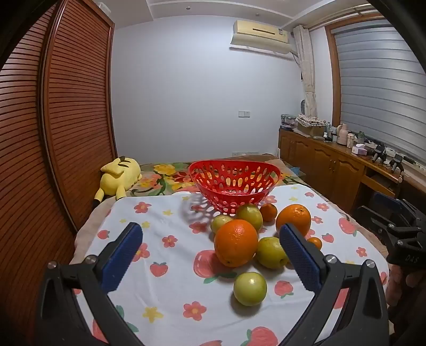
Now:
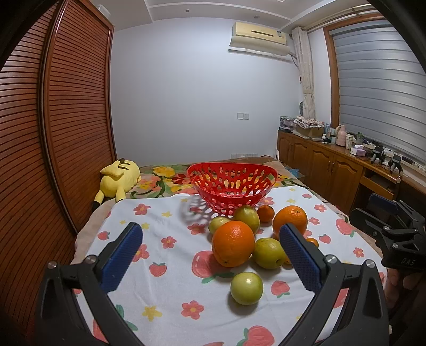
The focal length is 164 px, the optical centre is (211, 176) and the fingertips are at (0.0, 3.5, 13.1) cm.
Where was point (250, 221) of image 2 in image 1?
[253, 220]
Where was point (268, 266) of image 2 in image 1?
[272, 265]
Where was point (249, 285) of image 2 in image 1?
[252, 286]
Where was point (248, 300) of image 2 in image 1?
[252, 300]
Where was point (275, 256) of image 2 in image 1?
[279, 256]
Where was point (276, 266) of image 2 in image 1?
[280, 265]
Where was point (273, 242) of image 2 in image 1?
[277, 241]
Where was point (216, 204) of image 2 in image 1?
[218, 203]
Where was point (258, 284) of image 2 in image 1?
[262, 284]
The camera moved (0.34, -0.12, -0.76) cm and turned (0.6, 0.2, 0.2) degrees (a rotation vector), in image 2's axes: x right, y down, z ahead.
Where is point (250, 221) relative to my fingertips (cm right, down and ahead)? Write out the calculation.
In image 1: (253, 220)
Lens distortion: small
Corrected for the turn = (253, 220) rotated by (-0.6, -0.2, -0.2) degrees = (253, 222)
Disparity in x = 253 − 250 = 3 px, too small to triangulate
Estimated depth ≈ 32.4 cm
Right of the camera ≈ 8.0 cm
Down from the camera ≈ 9.3 cm
From the fingertips = (right, down, depth) − fingertips = (8.0, 9.3, 32.4) − (0.0, 3.5, 13.1) = (8.0, 5.8, 19.3) cm
Would closing now pinch that exact spot? no
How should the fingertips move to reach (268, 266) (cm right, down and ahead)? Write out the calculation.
In image 1: (272, 265)
Lens distortion: too large to triangulate
Estimated depth ≈ 24.0 cm
Right of the camera ≈ 9.8 cm
Down from the camera ≈ 15.4 cm
From the fingertips = (right, down, depth) − fingertips = (9.8, 15.4, 24.0) − (0.0, 3.5, 13.1) = (9.8, 11.9, 10.9) cm
Would closing now pinch that exact spot? no
